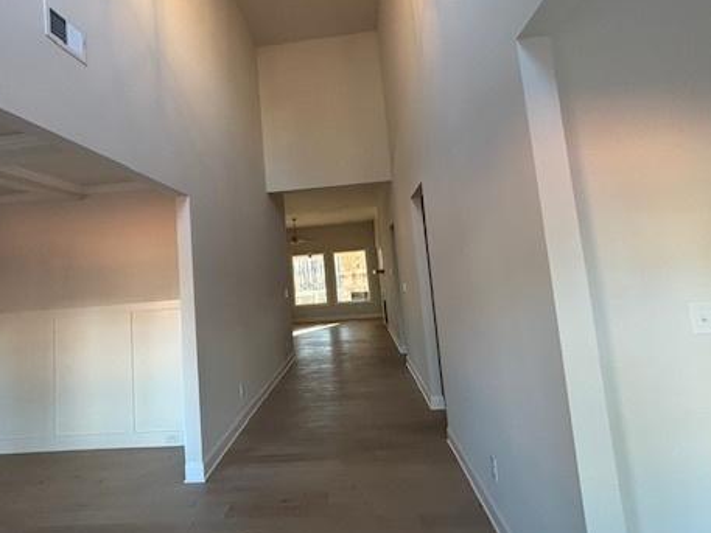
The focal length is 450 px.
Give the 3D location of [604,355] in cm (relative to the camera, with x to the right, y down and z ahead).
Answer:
(82, 29, 158)

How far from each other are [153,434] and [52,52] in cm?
337

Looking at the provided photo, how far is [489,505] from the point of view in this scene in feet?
8.58

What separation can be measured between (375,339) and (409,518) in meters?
6.55

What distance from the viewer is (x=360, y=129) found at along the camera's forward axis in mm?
6195

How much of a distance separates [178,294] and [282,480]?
1.94m

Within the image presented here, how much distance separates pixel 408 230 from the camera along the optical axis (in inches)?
202

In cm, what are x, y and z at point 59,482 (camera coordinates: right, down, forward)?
(-224, 162, 334)

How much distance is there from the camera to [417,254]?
15.4 feet

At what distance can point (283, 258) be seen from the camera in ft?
23.6

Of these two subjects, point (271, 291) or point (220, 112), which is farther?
point (271, 291)

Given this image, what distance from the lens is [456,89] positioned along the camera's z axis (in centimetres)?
237

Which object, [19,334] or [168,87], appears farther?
[19,334]

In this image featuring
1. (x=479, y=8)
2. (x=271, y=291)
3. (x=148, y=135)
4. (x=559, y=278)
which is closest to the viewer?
(x=559, y=278)

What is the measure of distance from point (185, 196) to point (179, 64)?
108cm

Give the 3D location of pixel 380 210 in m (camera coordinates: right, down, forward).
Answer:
(0.47, -1.15, 8.90)

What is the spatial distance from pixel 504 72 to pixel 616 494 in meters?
1.44

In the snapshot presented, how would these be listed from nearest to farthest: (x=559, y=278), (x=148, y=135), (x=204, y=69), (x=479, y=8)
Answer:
(x=559, y=278)
(x=479, y=8)
(x=148, y=135)
(x=204, y=69)

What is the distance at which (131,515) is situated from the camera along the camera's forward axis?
2.82m

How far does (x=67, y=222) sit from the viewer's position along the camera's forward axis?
4.08 meters

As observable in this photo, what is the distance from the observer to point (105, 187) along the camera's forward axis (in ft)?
12.7

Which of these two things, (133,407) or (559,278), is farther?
(133,407)

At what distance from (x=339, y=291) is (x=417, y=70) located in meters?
10.5
